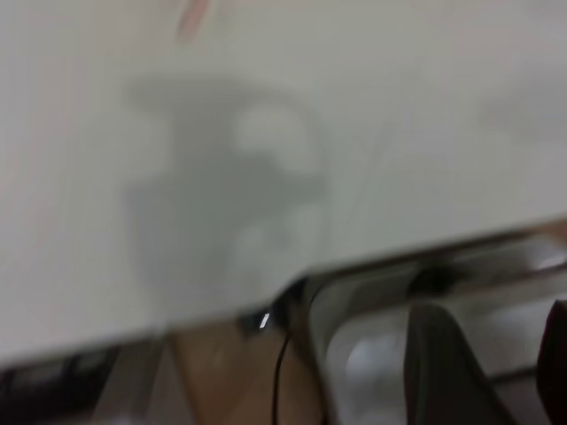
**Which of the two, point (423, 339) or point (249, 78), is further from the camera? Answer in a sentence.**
Comparing point (249, 78) and point (423, 339), the more distant object is point (249, 78).

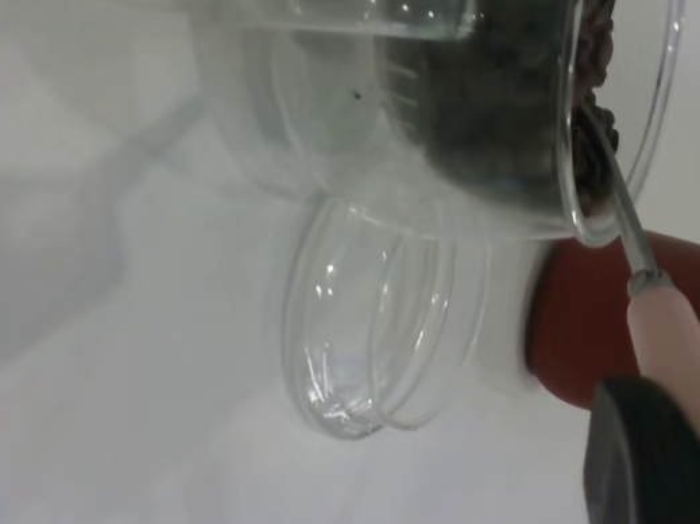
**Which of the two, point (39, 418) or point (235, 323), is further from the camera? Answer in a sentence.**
Comparing point (235, 323) and point (39, 418), the more distant object is point (235, 323).

